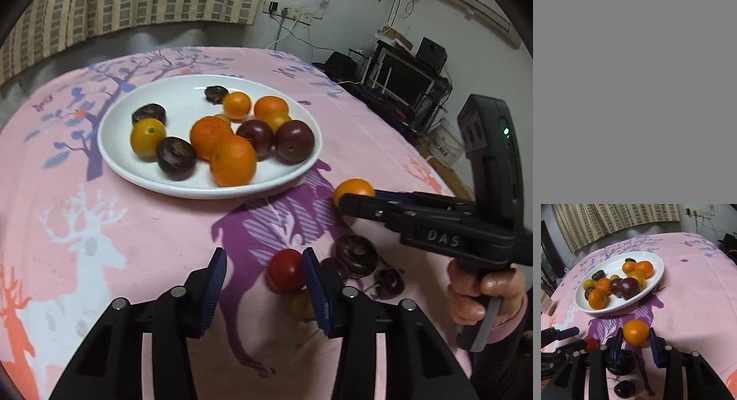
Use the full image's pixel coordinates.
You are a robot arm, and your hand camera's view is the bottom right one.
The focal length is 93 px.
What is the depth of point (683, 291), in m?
0.167
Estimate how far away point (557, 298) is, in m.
0.336
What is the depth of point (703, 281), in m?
0.165
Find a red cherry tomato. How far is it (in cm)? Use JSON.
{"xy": [591, 344], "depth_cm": 13.3}
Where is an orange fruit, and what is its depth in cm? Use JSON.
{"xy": [636, 333], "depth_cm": 10.2}
